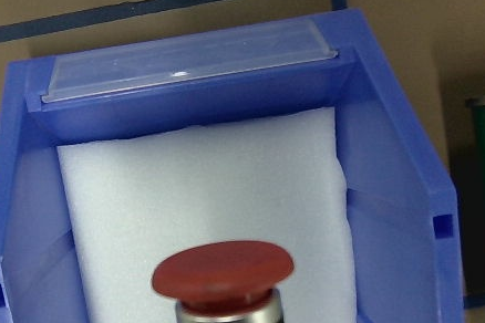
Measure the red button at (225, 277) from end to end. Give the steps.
Actual size ≈ 4.3 cm
Edge pixels: (154, 289), (293, 266)
Size in pixels = √((293 - 154)² + (289 - 266)²) = 141 px
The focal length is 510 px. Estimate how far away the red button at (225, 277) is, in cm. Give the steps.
Depth = focal length × actual size / size in pixels = 510 × 4.3 / 141 = 15.6 cm
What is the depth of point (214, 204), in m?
0.310
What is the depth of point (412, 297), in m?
0.250
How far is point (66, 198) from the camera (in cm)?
31.2
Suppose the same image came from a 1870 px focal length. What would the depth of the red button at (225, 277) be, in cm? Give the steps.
Depth = focal length × actual size / size in pixels = 1870 × 4.3 / 141 = 57.0 cm
